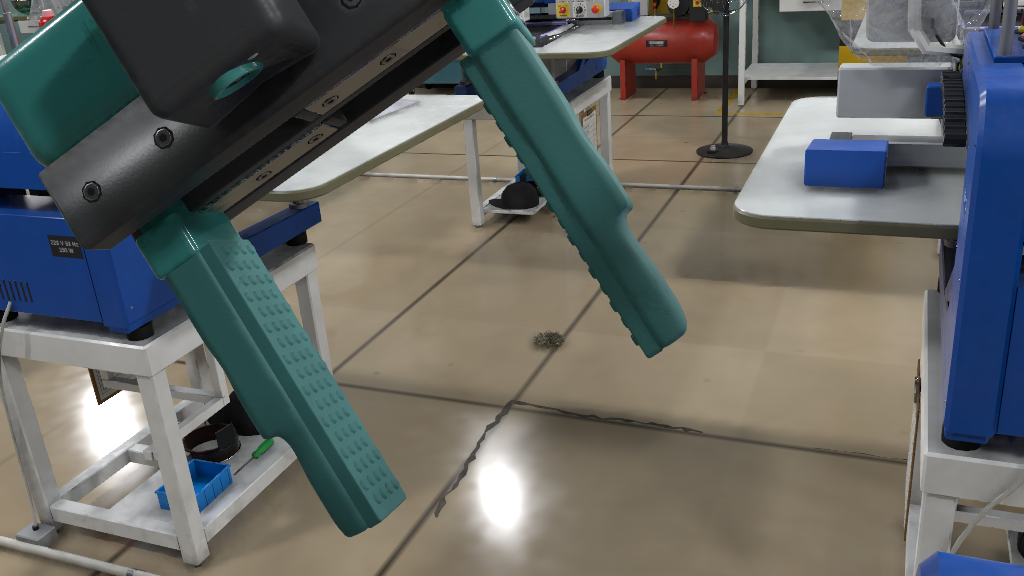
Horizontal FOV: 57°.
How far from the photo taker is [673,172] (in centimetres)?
519.8

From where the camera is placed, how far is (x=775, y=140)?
6.842 ft

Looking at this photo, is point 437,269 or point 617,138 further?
point 617,138

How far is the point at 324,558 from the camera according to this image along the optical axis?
90.49 inches

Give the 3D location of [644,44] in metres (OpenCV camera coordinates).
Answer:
(0.972, -1.786, 6.863)

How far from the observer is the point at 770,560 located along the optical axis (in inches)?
85.52

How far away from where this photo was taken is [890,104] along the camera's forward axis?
1.919 metres

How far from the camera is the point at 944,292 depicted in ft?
5.828

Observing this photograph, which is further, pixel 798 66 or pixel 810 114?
pixel 798 66

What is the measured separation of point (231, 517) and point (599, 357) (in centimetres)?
133.6

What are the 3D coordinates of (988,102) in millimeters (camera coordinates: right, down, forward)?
(644, -251, 1265)

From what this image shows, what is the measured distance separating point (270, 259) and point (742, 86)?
479.5 centimetres

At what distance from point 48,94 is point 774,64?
720.2cm

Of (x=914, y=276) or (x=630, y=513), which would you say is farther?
(x=914, y=276)

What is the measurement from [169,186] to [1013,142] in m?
1.291

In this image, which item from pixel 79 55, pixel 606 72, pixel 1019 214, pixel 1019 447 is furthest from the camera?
pixel 606 72

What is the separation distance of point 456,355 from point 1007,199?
2.220 metres

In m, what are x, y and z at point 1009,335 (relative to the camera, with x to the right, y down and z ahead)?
(0.714, 0.068, 1.342)

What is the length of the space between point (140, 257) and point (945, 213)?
1613mm

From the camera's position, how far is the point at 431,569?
2.231 metres

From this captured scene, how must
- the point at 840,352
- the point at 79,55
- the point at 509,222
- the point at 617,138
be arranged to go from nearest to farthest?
the point at 79,55 → the point at 840,352 → the point at 509,222 → the point at 617,138

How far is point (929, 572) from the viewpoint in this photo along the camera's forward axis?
0.416m

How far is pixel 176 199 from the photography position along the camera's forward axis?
0.208 metres
